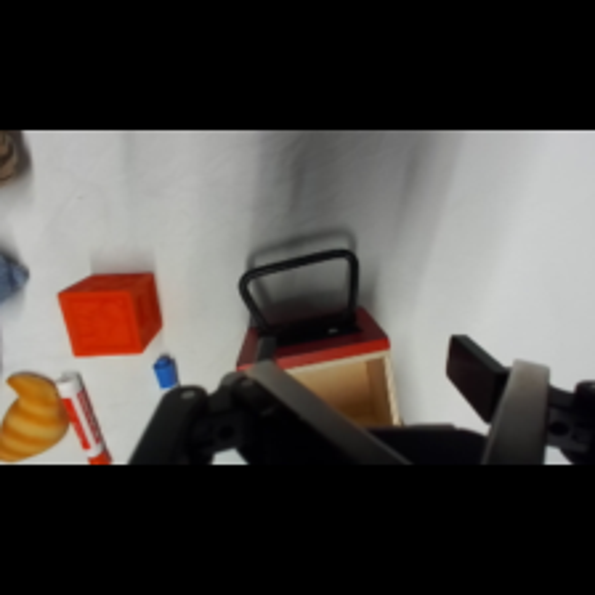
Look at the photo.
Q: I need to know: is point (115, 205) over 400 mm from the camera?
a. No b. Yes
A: a
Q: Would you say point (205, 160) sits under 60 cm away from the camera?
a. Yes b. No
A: a
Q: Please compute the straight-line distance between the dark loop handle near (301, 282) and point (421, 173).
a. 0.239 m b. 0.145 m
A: b
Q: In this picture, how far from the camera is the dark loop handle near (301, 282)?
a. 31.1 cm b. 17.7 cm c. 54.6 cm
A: a
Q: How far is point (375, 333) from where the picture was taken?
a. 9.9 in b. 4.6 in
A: a
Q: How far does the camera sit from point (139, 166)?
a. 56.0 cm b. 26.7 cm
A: b
